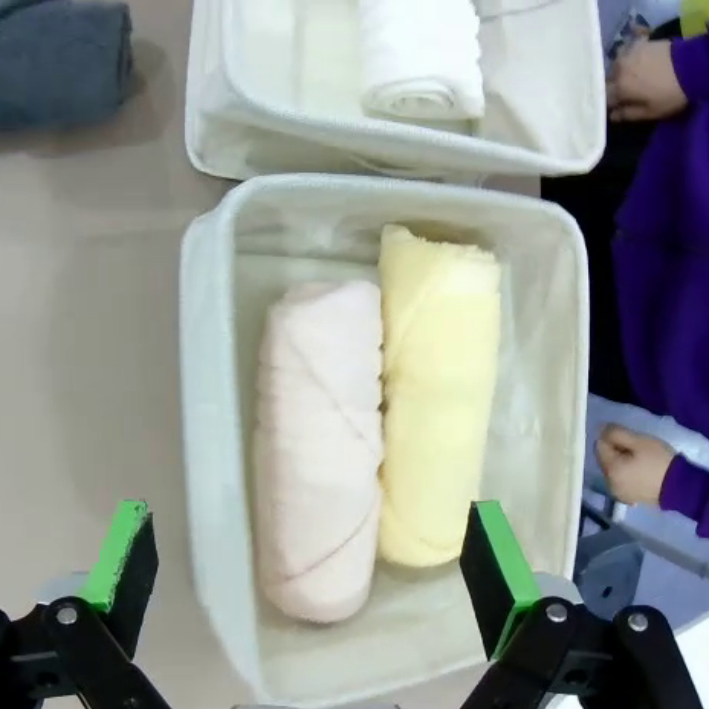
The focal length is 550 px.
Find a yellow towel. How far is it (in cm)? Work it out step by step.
Location: (437, 390)
Edges: (383, 396), (492, 396)
Size in pixels = 492 − 383 = 109 px
Real size ≈ 6.9 cm
Distance = focal length × real size ÷ size in pixels = 550 × 6.9 ÷ 109 = 34.8 cm
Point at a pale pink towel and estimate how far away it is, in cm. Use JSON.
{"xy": [317, 443], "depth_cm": 32.0}
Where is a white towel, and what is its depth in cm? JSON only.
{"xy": [419, 58], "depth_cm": 29.4}
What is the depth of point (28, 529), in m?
0.329
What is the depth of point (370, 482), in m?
0.335
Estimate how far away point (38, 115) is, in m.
0.248
